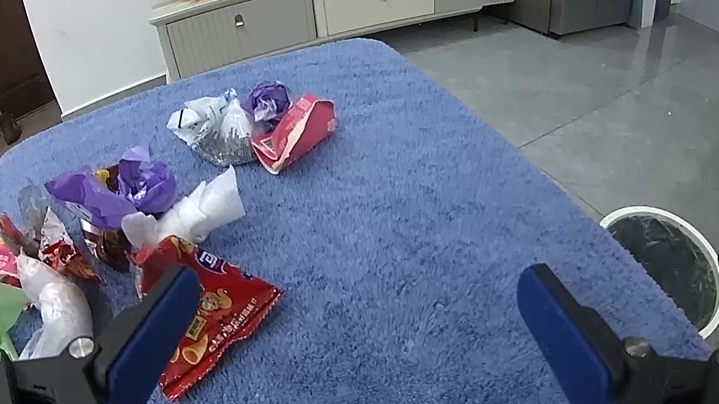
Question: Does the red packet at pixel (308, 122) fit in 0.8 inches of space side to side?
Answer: No.

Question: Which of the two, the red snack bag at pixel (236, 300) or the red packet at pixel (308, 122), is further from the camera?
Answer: The red packet sits farther back.

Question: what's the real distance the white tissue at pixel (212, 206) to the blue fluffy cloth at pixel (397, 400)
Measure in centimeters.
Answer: Estimated: 15.7 centimeters.

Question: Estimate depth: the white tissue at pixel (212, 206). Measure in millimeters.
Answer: Close to 224 millimeters.

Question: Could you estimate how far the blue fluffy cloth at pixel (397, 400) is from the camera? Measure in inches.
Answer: Estimated at 5.8 inches.

